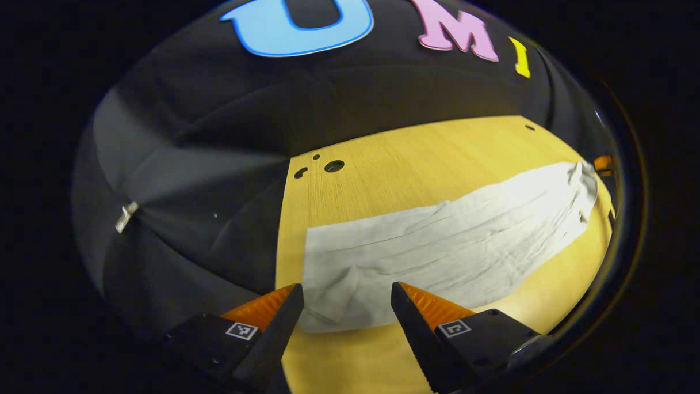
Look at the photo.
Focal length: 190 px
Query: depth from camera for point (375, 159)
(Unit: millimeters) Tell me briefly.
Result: The camera is separated from point (375, 159) by 489 mm.
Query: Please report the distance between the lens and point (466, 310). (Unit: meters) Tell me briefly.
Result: From where the picture was taken, point (466, 310) is about 0.075 m away.
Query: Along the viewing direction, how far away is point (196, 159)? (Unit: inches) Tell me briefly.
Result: The distance between the lens and point (196, 159) is 15.4 in.
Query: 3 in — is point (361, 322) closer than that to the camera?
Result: nope
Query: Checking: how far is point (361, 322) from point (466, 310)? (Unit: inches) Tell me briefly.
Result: The 3D distance between point (361, 322) and point (466, 310) comes to 6.3 in.
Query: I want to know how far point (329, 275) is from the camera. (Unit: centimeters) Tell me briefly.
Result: The camera is separated from point (329, 275) by 24.6 cm.
